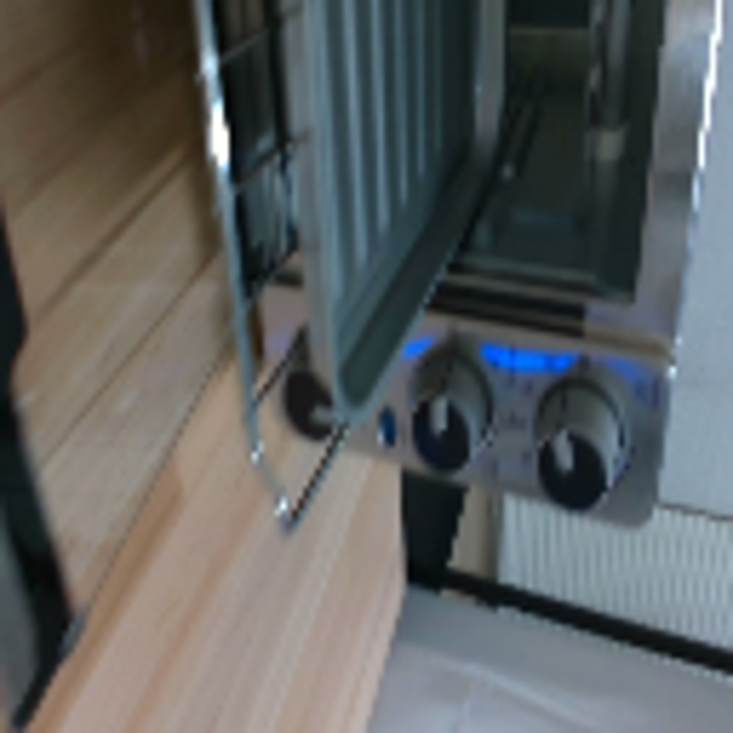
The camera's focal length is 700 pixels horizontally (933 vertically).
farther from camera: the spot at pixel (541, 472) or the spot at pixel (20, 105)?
The spot at pixel (541, 472).
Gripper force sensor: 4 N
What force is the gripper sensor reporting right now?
4 N
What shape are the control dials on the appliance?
The dials are round.
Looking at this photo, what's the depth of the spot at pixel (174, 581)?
Approximately 32.9 cm.
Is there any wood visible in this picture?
Yes, there is.
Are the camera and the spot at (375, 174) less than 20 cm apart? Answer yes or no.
no
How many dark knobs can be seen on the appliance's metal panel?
There are three knobs on the panel.
